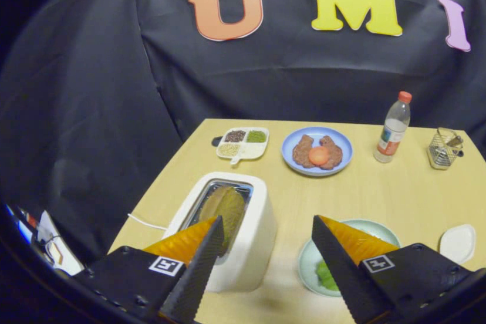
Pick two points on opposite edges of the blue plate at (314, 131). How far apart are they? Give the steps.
Physical size ≈ 21.7 cm
Opposite edges: (281, 151), (353, 151)
Apparent size = 353 - 281 = 72 px
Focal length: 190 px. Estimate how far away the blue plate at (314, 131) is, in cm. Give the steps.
Distance from the camera = focal length * physical size / apparent size = 190 * 21.7 / 72 = 57.3 cm
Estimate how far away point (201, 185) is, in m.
0.30
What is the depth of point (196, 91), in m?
0.79
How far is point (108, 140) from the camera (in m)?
0.55
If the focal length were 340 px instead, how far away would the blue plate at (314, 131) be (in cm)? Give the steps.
Distance from the camera = focal length * physical size / apparent size = 340 * 21.7 / 72 = 102.5 cm
